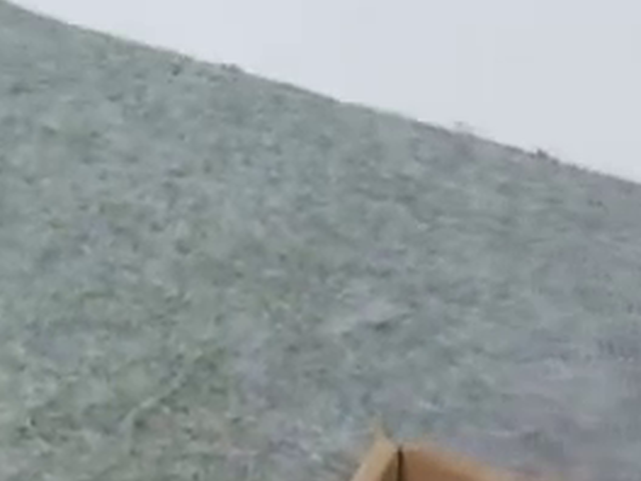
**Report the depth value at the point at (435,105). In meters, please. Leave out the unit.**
0.551

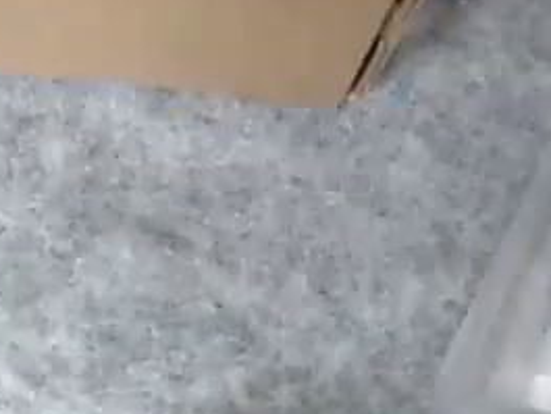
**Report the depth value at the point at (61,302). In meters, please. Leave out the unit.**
0.141

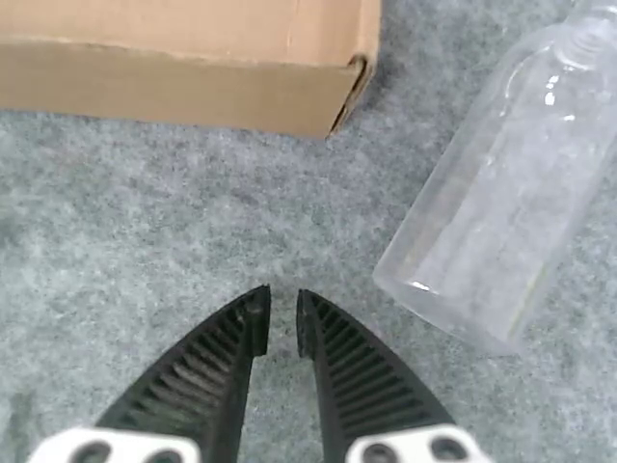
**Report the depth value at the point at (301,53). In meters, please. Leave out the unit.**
0.157

